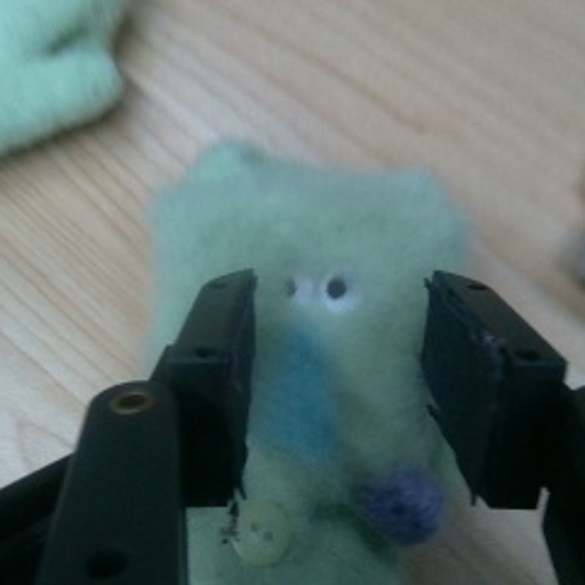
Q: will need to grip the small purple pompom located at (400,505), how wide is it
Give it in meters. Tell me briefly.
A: The small purple pompom located at (400,505) measures 0.016 m across.
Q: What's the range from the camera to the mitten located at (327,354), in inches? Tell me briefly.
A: The depth of the mitten located at (327,354) is 4.2 in.
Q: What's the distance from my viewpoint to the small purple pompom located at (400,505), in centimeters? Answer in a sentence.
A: From the viewpoint of this photo, the small purple pompom located at (400,505) is 10.2 cm away.
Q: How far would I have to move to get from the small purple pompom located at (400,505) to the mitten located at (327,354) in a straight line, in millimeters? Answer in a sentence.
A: Between the small purple pompom located at (400,505) and the mitten located at (327,354), the distance is 32 mm.
